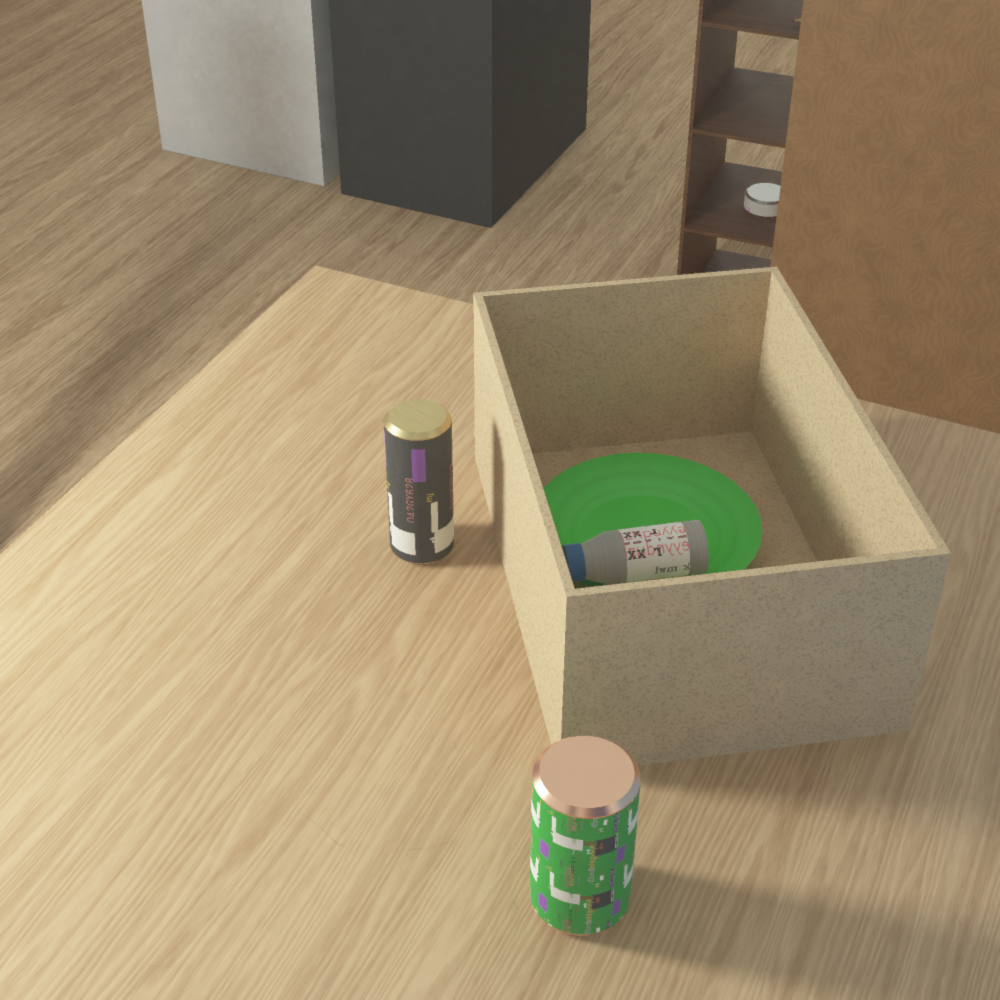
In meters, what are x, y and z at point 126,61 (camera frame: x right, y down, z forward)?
(-0.980, -1.150, 4.176)

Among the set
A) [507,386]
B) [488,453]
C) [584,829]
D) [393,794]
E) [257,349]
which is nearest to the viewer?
[584,829]

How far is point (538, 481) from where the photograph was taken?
1.11m

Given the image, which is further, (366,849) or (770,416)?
(770,416)

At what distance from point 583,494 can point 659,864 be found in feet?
1.26

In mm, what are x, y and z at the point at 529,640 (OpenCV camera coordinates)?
(22, 106, 1203)

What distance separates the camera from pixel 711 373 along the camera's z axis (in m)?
1.40

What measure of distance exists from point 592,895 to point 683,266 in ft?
7.44

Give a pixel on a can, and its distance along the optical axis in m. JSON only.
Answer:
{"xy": [583, 834], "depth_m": 0.954}

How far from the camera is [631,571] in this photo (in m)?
1.24

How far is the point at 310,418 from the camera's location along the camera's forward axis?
1.47 metres

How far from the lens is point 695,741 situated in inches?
44.41

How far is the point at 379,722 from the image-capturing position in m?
1.17

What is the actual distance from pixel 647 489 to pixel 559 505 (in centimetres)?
8.3

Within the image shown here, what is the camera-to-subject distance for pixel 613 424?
4.640ft

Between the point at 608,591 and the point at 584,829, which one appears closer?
the point at 584,829

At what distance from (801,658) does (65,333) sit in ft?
7.71

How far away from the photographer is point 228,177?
366.4cm
